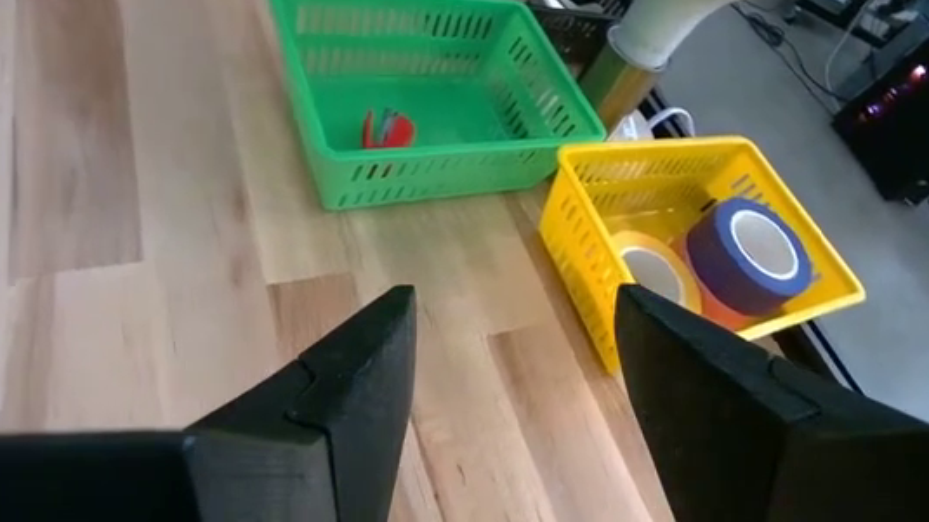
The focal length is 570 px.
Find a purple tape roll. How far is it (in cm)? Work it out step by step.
Position in the image: (747, 255)
Opposite edges: (704, 215), (789, 299)
Apparent span = sqrt((789 - 704)**2 + (299 - 215)**2) = 120 px
Actual span ~ 5.8 cm
Distance = focal length * actual span / apparent span = 570 * 5.8 / 120 = 27.6 cm
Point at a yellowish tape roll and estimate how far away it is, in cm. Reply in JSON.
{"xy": [658, 269], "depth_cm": 29.3}
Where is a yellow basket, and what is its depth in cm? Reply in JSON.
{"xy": [639, 186], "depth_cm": 32.7}
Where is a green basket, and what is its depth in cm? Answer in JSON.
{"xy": [443, 56], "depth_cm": 34.0}
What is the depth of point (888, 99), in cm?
250.3
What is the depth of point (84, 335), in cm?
20.2
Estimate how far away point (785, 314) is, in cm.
28.8
